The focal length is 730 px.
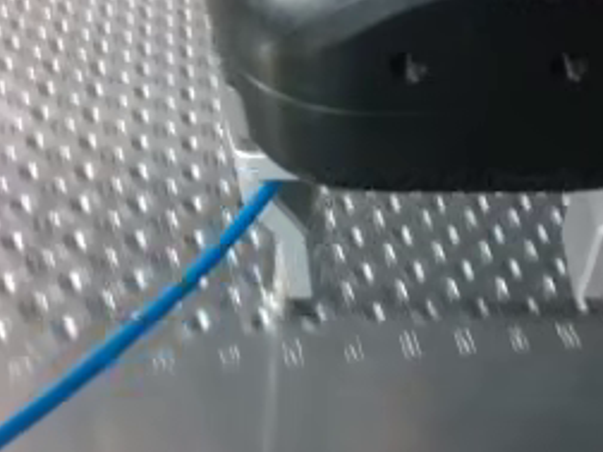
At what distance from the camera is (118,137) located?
31.9cm

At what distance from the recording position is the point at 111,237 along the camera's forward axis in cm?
27.2

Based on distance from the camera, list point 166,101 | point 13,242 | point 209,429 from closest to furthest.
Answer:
point 209,429 < point 13,242 < point 166,101

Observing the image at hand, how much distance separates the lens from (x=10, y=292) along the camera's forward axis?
24.9 cm

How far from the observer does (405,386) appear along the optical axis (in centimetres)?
23.0

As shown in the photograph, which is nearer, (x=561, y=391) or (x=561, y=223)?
(x=561, y=391)

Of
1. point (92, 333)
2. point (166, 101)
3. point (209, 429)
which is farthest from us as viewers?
point (166, 101)

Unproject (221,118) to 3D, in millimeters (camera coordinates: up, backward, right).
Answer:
(49, -338, -36)

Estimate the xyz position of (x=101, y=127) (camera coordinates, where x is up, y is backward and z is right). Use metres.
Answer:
(0.041, -0.322, -0.083)

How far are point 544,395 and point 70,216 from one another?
0.590ft

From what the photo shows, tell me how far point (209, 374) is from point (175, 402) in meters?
0.01

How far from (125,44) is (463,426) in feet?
0.85

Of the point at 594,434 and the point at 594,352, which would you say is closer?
the point at 594,434

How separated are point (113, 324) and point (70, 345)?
14mm

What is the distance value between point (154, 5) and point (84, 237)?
190 millimetres

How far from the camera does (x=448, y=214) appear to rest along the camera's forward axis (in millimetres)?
299

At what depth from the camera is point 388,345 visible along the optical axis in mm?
242

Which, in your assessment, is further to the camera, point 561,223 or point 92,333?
point 561,223

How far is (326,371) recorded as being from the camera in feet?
0.76

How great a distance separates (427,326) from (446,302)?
0.01 meters

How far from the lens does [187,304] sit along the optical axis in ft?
0.82

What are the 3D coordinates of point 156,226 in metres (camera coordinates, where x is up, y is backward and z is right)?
(0.000, -0.278, -0.053)

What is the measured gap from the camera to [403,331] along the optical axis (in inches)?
9.76
